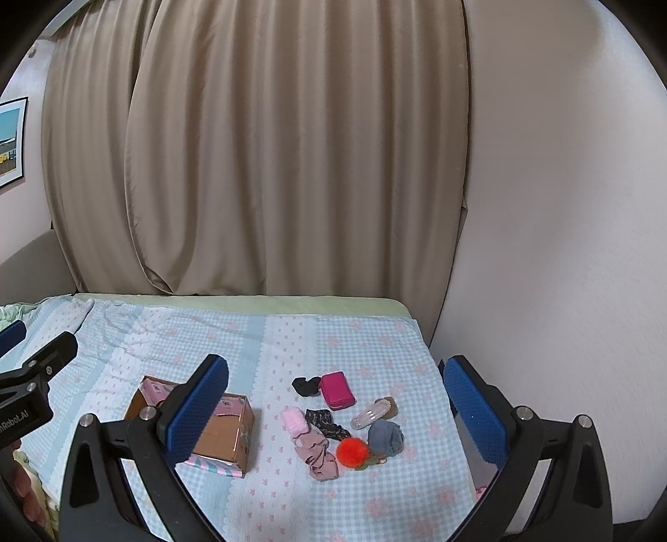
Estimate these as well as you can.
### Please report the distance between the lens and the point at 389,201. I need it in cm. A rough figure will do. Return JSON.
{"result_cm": 94}

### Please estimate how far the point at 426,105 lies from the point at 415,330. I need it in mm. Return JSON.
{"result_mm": 804}

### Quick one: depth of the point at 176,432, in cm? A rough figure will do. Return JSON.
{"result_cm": 6}

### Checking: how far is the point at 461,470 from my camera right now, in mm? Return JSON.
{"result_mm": 422}

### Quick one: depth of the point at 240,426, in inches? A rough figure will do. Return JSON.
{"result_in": 18}

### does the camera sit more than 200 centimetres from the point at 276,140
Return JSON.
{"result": false}

